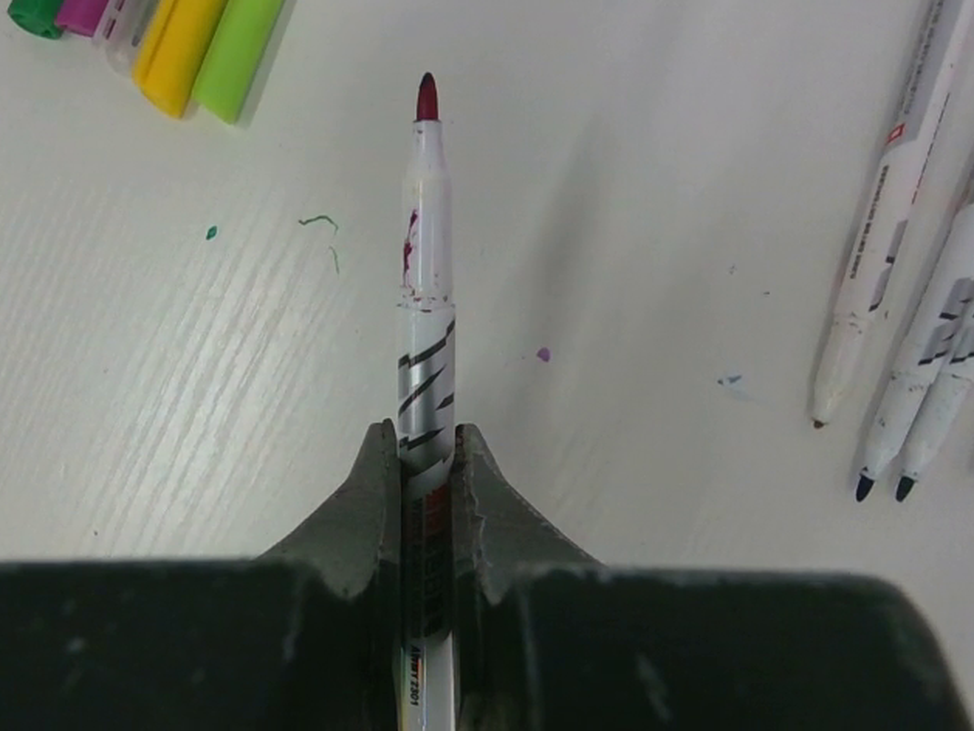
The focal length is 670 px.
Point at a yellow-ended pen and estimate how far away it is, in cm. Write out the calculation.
Location: (169, 56)
Edges: (147, 32), (203, 53)
Size in pixels = √((203 − 147)² + (53 − 32)²) = 60 px
Physical size ≈ 1.5 cm
Distance = focal length × physical size / size in pixels = 670 × 1.5 / 60 = 16.8 cm
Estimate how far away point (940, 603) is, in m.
0.184
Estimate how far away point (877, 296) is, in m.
0.174
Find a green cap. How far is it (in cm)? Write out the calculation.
Location: (234, 56)
Edges: (212, 38), (261, 57)
Size in pixels = √((261 − 212)² + (57 − 38)²) = 53 px
Physical size ≈ 1.3 cm
Distance = focal length × physical size / size in pixels = 670 × 1.3 / 53 = 16.4 cm
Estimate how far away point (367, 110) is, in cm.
18.5
